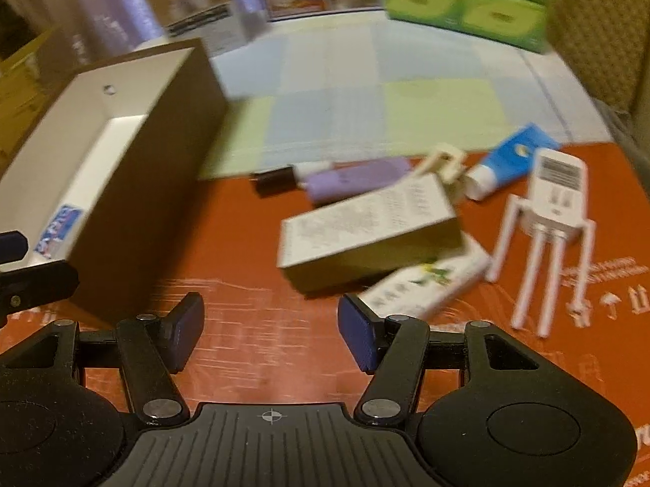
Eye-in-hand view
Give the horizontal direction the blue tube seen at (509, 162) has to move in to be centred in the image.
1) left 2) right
1
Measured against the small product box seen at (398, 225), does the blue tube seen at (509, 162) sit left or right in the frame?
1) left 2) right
2
